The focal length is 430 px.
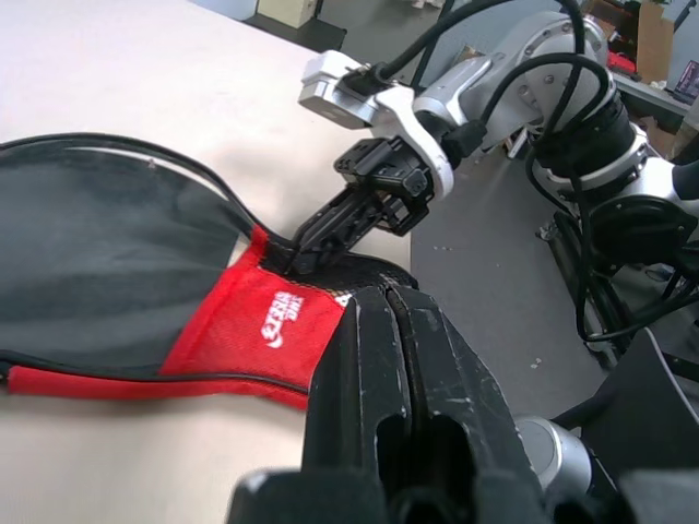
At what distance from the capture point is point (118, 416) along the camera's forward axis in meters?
0.183

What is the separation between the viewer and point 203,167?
0.317m

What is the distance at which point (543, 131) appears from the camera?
0.959 ft

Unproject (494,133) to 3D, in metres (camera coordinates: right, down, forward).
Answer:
(0.095, -0.086, 0.281)

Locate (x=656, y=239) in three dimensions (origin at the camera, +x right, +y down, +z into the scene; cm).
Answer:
(21.7, -1.9, 30.0)

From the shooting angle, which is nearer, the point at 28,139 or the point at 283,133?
the point at 28,139

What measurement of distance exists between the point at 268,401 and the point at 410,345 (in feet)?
0.526

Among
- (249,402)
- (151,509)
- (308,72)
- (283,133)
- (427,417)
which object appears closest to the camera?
(427,417)

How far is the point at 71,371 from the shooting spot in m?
0.183

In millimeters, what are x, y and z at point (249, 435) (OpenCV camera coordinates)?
(-46, 78, 198)

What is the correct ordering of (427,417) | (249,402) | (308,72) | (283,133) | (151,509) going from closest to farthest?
(427,417), (151,509), (249,402), (308,72), (283,133)

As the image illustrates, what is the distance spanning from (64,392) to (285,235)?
0.532 feet

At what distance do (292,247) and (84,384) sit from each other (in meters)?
0.136

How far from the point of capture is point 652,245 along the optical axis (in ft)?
1.002

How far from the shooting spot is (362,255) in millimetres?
304

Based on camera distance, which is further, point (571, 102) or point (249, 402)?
point (571, 102)

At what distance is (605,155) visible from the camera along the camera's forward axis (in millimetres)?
290

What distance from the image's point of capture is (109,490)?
16.4cm

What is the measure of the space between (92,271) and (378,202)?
0.534 ft

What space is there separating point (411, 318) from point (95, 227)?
229mm

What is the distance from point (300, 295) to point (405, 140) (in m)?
0.111

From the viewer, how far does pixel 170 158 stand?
31.2 cm
